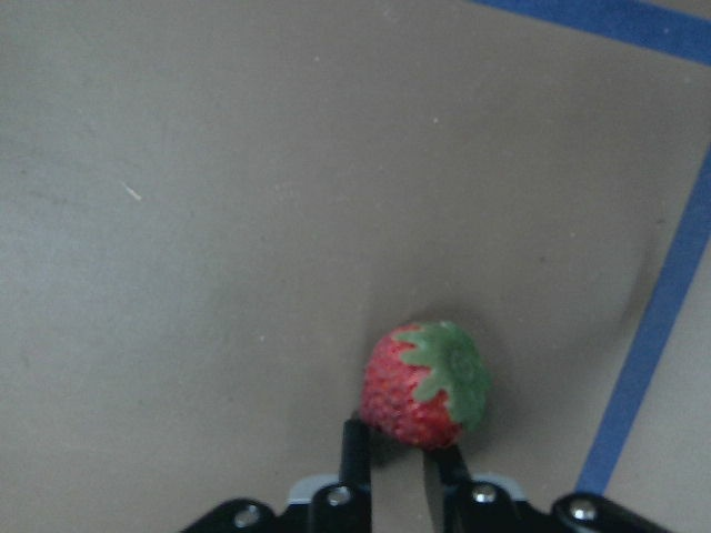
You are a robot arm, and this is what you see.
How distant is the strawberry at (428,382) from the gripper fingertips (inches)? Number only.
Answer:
1.6
